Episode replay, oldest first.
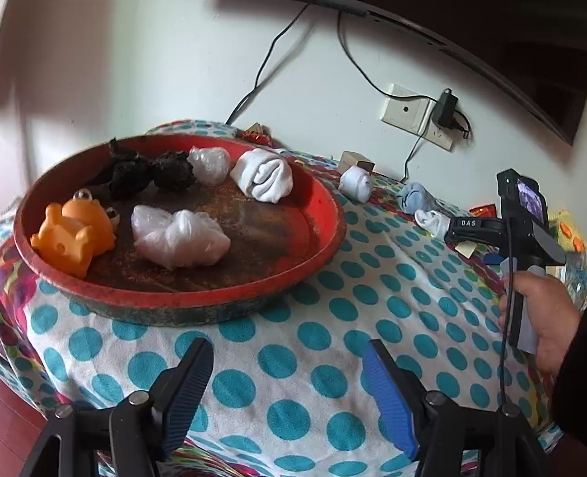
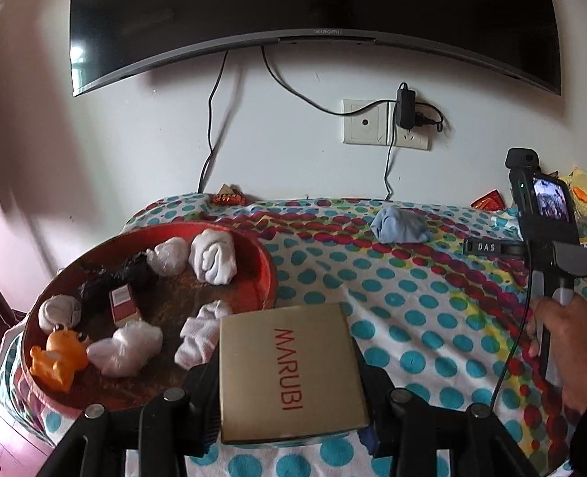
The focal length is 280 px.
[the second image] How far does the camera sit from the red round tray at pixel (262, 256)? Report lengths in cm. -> The camera is 32.1 centimetres from the red round tray at pixel (262, 256).
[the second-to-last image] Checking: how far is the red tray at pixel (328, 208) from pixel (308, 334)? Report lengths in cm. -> I'd say 14.8 centimetres.
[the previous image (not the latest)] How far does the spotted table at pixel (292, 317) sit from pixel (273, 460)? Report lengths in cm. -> Looks like 10.2 centimetres.
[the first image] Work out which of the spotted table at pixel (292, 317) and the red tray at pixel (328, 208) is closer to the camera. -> The spotted table is nearer the lens.
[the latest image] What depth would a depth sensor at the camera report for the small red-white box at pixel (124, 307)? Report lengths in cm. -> Its depth is about 25.4 centimetres.
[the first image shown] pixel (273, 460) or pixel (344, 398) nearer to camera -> Pixel (273, 460) is in front.
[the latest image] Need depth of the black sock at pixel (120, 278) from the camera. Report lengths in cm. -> The camera is 29.5 centimetres from the black sock at pixel (120, 278).
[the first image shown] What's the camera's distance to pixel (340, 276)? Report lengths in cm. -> 25.0 centimetres.
